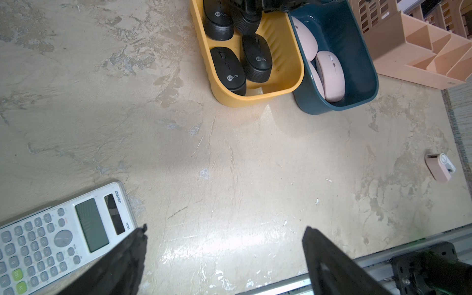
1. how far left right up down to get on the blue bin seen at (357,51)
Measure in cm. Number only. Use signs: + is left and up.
-26.6, 9.3
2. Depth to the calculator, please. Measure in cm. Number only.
20.0
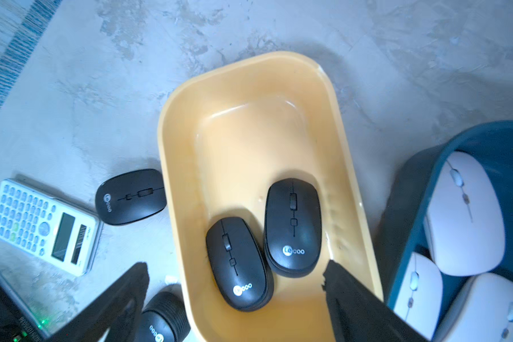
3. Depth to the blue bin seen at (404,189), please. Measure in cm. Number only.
18.0
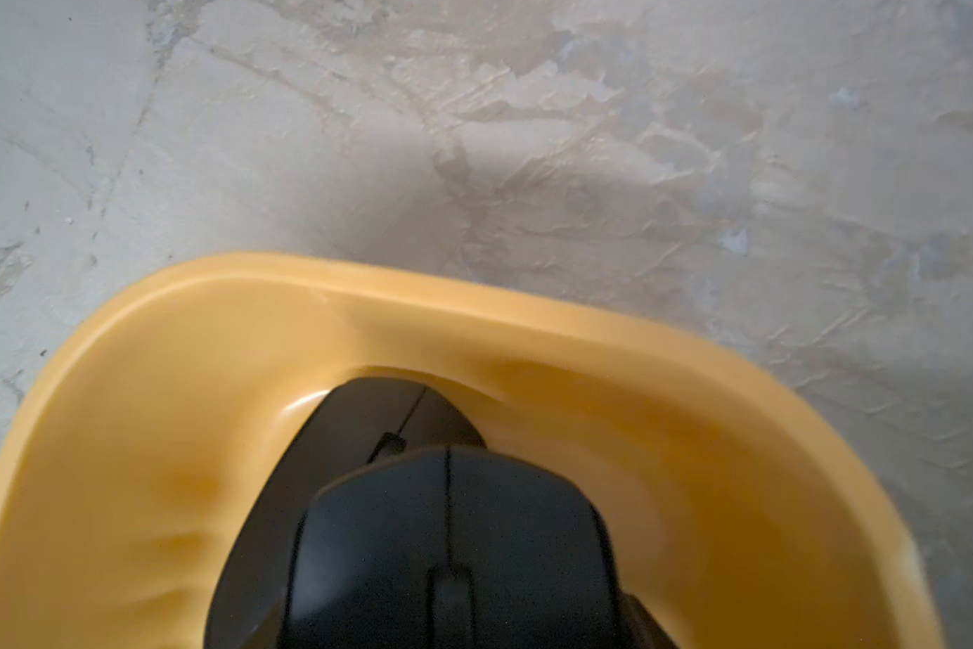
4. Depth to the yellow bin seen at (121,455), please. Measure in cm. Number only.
11.3
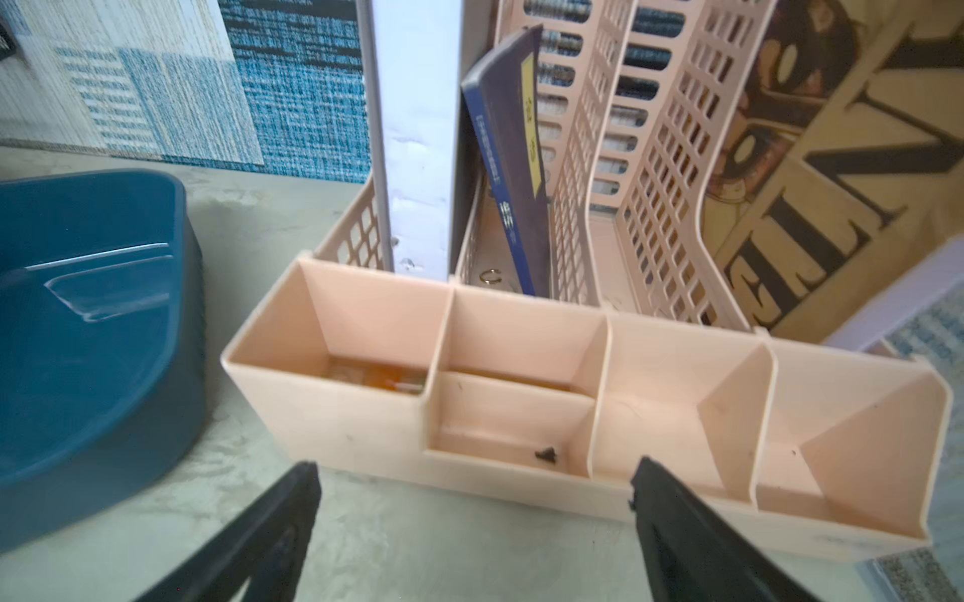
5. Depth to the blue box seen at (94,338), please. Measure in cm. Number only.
24.0
